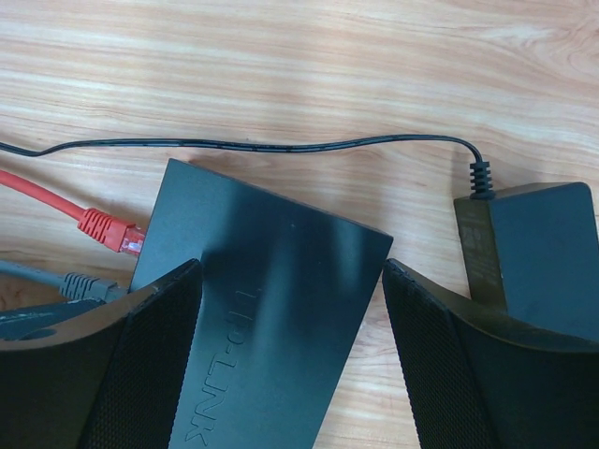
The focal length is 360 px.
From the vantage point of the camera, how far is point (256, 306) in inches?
6.04

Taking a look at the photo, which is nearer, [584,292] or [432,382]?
[432,382]

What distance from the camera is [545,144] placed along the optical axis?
0.555 ft

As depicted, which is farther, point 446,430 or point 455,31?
point 455,31

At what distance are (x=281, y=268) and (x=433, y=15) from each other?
13.4 centimetres

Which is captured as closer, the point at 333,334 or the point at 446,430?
the point at 446,430

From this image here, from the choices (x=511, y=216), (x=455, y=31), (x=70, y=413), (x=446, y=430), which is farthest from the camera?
(x=455, y=31)

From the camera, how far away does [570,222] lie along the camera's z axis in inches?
5.60

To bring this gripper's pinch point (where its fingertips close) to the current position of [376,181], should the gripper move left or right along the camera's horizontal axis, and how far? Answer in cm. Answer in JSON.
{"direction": "right", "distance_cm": 4.0}

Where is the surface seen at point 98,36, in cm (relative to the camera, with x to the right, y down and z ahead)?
(-9.2, -8.8, 16.8)

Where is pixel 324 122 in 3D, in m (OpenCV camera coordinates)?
(0.014, -0.047, 0.170)

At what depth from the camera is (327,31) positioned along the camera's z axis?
0.166 meters

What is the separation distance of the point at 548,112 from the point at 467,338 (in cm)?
14.2

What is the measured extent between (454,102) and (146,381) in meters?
0.167

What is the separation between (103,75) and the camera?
169 millimetres

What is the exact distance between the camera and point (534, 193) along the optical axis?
142 millimetres

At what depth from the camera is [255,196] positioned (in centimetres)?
14.9

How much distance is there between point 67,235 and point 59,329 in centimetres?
11.6

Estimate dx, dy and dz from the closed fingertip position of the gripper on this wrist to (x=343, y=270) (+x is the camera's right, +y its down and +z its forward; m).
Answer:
(0.021, 0.000, 0.002)

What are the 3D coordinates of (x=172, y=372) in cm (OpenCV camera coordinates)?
(-3.9, 4.7, 11.3)

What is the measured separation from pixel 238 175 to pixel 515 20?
14.6cm

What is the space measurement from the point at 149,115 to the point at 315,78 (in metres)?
0.081

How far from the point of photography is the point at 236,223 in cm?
15.0

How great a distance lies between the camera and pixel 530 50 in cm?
16.5

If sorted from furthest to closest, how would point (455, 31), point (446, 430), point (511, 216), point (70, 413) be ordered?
1. point (455, 31)
2. point (511, 216)
3. point (446, 430)
4. point (70, 413)

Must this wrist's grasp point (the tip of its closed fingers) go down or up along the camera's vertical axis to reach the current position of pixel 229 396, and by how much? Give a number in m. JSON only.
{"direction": "down", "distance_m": 0.056}

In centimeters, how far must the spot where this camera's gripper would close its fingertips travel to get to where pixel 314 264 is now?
1.0
